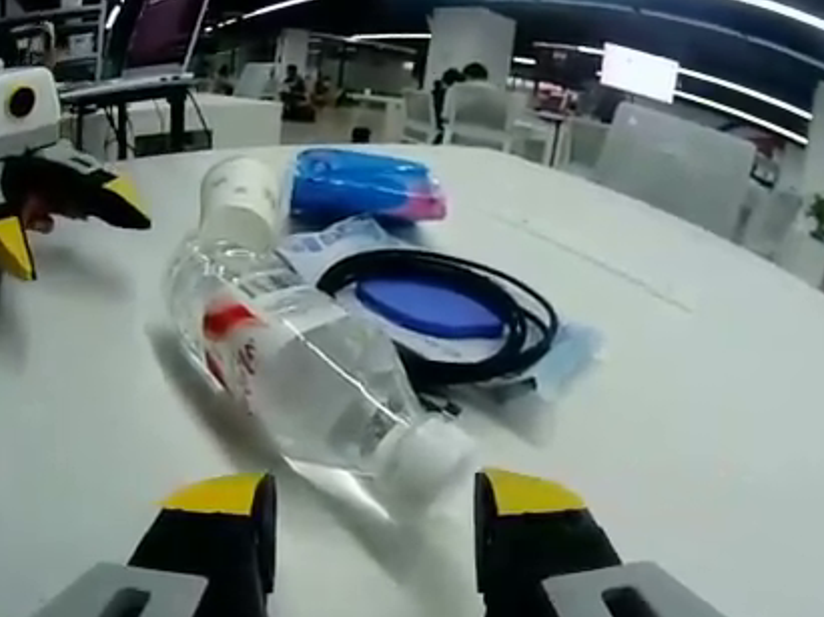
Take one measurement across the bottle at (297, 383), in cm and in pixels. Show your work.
Actual size ~ 5.5 cm
Edge pixels: (258, 421), (366, 318)
Size in pixels = sqrt((366 - 258)**2 + (421 - 318)**2) = 149 px
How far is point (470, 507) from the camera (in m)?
0.15
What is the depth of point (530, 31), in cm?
435.8
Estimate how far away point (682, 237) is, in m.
0.60
